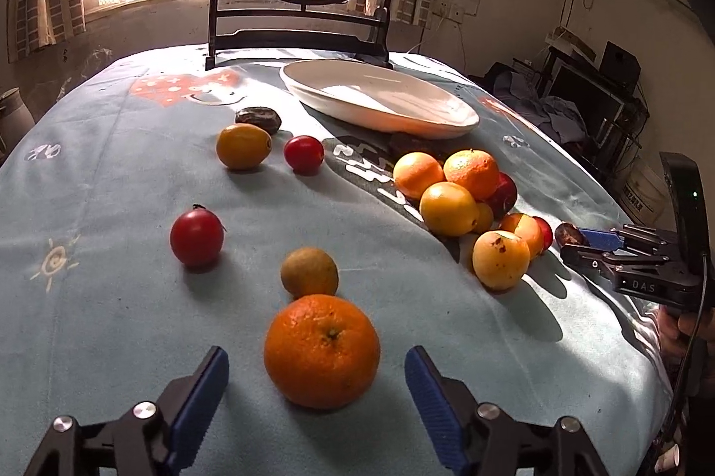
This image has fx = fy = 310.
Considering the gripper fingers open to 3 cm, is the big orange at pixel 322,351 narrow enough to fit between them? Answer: No
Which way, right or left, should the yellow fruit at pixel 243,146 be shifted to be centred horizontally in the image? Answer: Right
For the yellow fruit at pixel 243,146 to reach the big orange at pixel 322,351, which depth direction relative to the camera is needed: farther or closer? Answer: Closer
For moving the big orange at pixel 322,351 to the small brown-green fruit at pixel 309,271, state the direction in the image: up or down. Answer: Up
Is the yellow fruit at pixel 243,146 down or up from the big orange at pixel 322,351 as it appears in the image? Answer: Up
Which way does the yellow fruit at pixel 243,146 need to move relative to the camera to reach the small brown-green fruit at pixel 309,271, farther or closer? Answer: Closer
